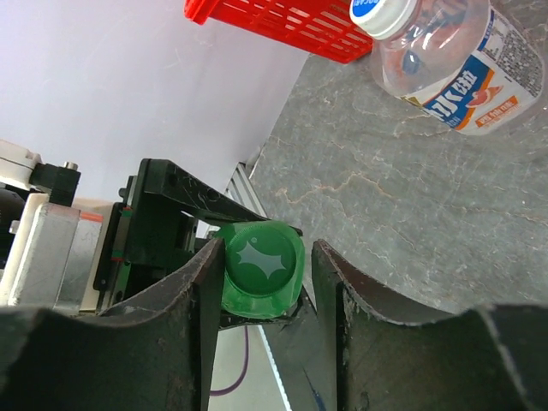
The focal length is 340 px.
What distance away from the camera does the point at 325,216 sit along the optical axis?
0.48 metres

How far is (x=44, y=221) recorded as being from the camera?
128 millimetres

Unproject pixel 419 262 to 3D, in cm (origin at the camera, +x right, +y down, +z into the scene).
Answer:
(14.7, 5.6, 33.4)

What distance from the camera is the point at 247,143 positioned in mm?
765

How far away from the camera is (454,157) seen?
325mm

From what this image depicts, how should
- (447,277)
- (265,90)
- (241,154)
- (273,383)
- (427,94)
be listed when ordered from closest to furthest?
(427,94), (447,277), (273,383), (265,90), (241,154)

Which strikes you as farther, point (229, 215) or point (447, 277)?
point (447, 277)

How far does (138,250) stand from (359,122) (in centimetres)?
35.7

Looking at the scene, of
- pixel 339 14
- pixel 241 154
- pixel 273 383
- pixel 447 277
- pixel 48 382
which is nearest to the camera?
pixel 48 382

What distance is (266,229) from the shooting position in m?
0.14

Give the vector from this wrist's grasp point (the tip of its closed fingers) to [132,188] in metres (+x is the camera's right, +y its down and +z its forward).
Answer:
(-0.080, -0.028, 0.045)

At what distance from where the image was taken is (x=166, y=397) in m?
0.07

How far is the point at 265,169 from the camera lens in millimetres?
664

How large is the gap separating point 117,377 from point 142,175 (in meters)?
0.16

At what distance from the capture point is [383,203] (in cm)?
39.1

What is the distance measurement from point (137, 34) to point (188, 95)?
0.14 m

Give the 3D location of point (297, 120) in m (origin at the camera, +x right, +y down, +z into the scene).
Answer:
(0.045, -0.154, 0.598)

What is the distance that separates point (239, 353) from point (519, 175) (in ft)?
1.52

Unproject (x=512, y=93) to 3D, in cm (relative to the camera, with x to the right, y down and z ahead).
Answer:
(14.2, -6.7, 19.6)

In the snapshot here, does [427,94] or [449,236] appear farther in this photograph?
[449,236]

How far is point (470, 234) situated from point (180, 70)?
22.26 inches

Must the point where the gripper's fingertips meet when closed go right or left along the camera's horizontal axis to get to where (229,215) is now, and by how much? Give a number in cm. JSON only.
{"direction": "left", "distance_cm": 2.7}

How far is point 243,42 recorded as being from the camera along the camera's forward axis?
63.8 cm

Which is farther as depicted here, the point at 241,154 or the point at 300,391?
the point at 241,154

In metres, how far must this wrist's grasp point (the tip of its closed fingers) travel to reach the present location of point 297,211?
0.39

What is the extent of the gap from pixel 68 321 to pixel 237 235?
0.10 metres

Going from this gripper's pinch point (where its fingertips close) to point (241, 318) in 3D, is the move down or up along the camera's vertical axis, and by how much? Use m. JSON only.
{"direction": "down", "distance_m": 0.056}
